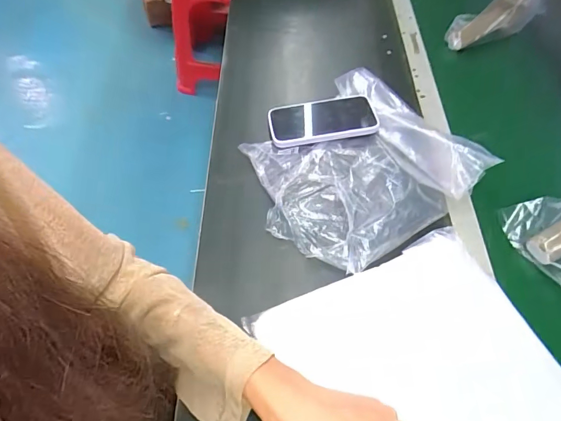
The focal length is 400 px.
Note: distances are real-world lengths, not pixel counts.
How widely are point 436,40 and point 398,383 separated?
42.87 inches

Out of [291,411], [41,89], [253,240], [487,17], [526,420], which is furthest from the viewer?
[41,89]

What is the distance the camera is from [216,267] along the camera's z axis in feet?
1.543

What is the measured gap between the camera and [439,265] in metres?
0.438

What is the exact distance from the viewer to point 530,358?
38.6 centimetres

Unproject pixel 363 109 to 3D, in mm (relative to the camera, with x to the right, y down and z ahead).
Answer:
(118, -142, 577)

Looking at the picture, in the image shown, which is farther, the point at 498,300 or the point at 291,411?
the point at 498,300

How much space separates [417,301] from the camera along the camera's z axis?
1.433 ft

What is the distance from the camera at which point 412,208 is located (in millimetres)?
481

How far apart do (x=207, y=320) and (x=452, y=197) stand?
0.327 meters

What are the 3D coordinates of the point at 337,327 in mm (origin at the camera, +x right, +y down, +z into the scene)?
(61, 125, 429)

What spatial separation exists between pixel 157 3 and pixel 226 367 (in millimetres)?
1753

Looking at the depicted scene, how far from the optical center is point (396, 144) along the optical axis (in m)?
0.545

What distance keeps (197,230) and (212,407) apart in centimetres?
106.9

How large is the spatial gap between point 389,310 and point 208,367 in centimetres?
21.5

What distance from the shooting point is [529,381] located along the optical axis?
37.8 cm

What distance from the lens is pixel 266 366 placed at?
302mm

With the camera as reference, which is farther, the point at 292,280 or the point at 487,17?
the point at 487,17

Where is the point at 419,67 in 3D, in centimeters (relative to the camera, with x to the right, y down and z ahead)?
(21.9, -22.5, 64.3)

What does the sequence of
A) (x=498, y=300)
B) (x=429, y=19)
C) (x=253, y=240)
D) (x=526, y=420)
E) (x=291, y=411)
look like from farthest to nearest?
(x=429, y=19) > (x=253, y=240) > (x=498, y=300) > (x=526, y=420) > (x=291, y=411)

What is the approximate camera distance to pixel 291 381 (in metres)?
0.298

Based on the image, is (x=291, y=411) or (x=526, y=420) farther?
(x=526, y=420)

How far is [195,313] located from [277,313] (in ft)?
0.369
